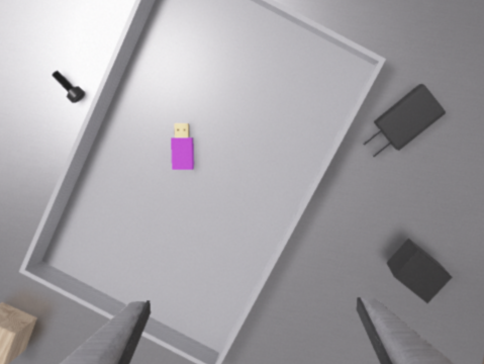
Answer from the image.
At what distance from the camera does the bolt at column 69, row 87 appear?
About 42.3 cm.

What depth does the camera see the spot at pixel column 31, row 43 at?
About 43.3 cm.

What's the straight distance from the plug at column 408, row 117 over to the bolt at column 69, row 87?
About 28.3 cm.

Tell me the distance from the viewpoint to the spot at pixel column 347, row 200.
About 41.6 cm.

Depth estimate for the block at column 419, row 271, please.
About 37.8 cm.

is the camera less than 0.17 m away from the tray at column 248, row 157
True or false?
False.

